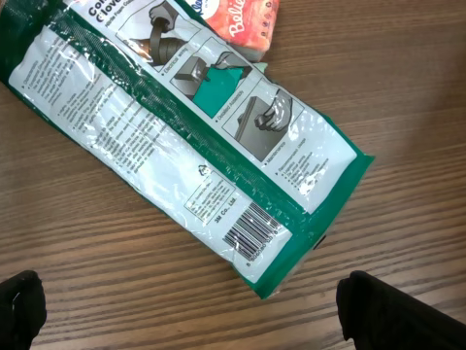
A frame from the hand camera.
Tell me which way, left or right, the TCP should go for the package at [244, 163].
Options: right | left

right

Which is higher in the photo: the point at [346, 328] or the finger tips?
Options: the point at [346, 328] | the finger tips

the finger tips

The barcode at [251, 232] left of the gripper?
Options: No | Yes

No

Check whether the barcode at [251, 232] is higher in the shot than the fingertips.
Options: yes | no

yes

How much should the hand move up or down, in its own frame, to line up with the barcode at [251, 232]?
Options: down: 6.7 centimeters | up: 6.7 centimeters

down: 6.7 centimeters

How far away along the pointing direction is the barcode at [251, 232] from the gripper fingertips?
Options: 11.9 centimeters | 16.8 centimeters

11.9 centimeters

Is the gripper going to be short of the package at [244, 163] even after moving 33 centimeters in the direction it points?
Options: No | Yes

No

